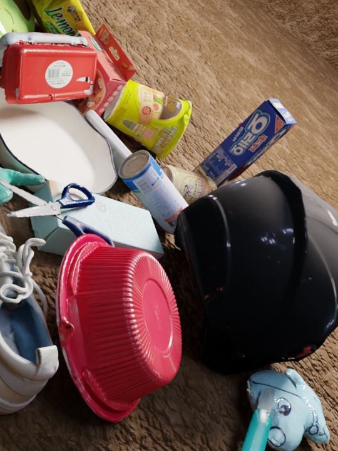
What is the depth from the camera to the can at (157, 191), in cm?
84.3
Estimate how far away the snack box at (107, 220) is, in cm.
73.1
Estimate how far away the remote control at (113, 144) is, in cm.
88.5
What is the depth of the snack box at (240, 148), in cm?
98.3
